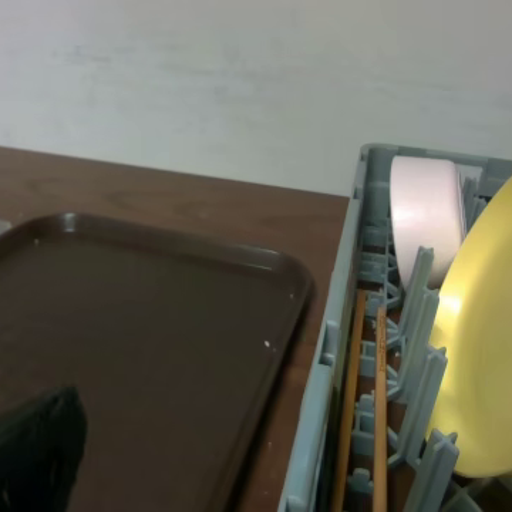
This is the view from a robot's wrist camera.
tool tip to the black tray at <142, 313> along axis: 9.8 inches.
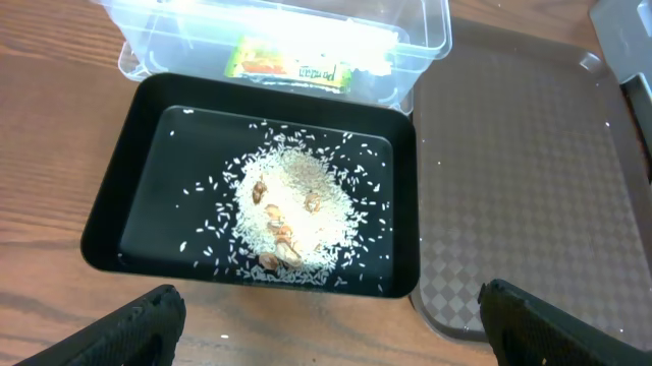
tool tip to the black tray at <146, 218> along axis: 7.2 inches.
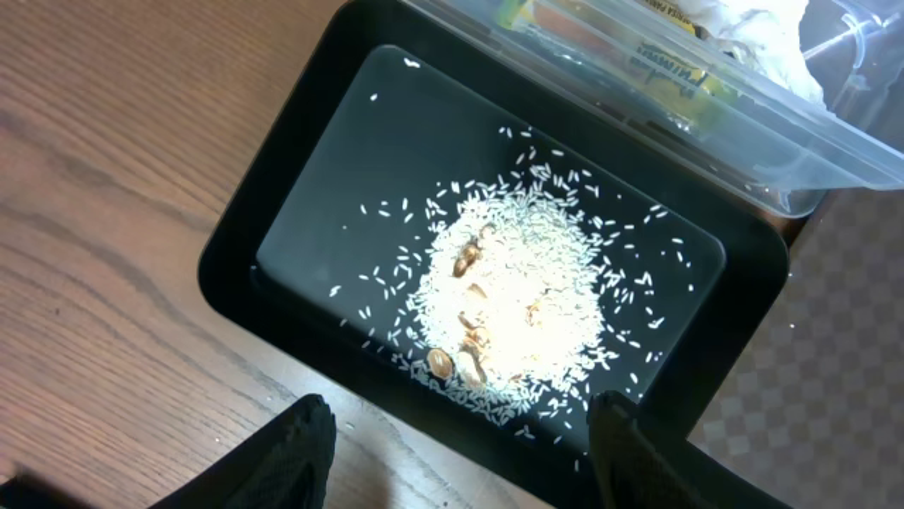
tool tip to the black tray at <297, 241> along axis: 7.1 inches.
